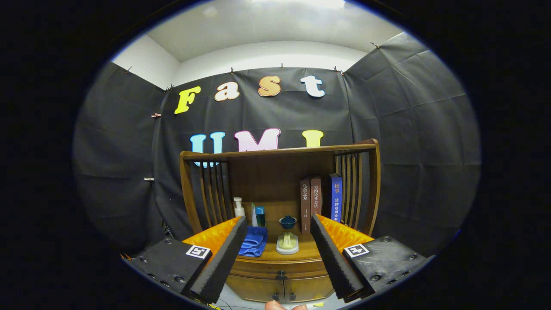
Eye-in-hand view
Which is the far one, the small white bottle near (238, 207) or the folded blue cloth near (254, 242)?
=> The small white bottle
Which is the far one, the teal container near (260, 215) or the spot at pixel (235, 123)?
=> The spot at pixel (235, 123)
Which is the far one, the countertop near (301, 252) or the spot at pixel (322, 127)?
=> The spot at pixel (322, 127)
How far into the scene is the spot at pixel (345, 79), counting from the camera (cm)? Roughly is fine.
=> 108 cm
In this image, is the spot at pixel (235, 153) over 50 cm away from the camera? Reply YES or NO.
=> NO
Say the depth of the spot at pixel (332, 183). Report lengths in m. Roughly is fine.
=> 0.48 m
